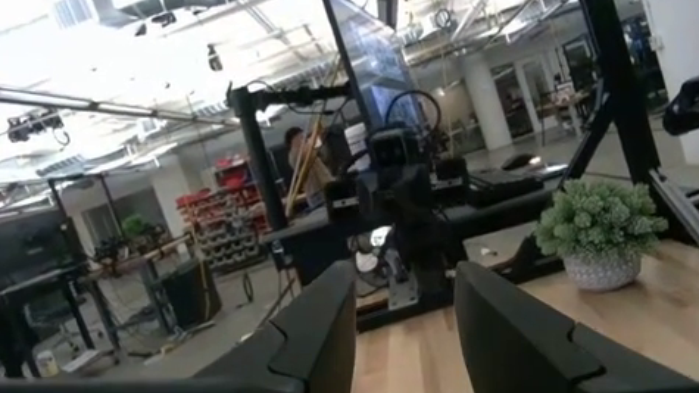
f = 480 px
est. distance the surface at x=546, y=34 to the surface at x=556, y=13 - 0.22 m
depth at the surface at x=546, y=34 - 4.74 m
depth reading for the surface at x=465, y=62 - 4.84 m
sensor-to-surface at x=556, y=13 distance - 4.70 m
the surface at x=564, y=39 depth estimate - 4.72 m
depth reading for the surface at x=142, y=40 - 4.59 m
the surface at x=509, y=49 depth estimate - 4.81 m
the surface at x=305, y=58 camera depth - 4.99 m
